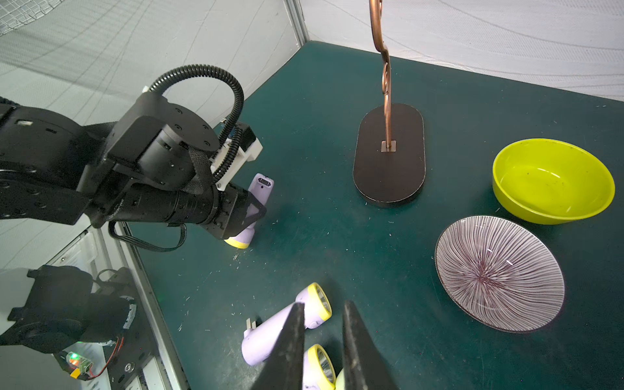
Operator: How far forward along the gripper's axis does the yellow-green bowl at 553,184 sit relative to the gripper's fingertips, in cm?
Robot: About 22.1 cm
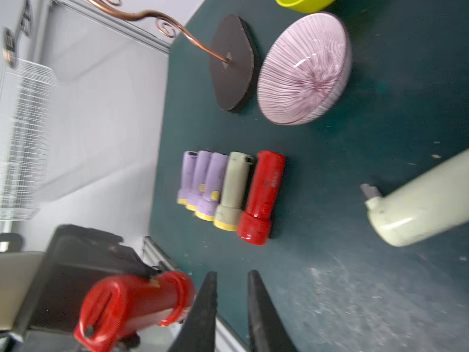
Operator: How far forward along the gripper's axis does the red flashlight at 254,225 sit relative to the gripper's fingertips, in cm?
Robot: About 15.3 cm
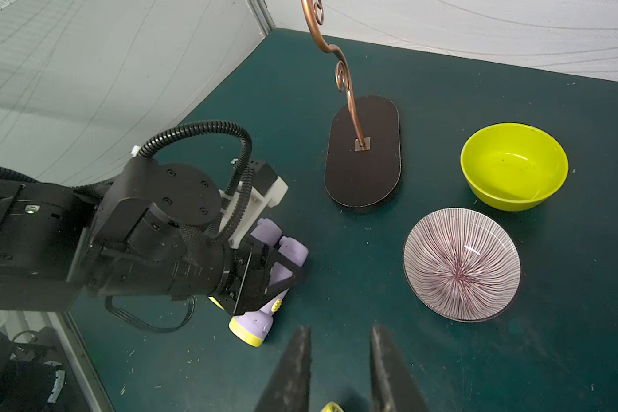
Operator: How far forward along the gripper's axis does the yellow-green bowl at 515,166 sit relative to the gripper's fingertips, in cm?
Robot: About 31.0 cm
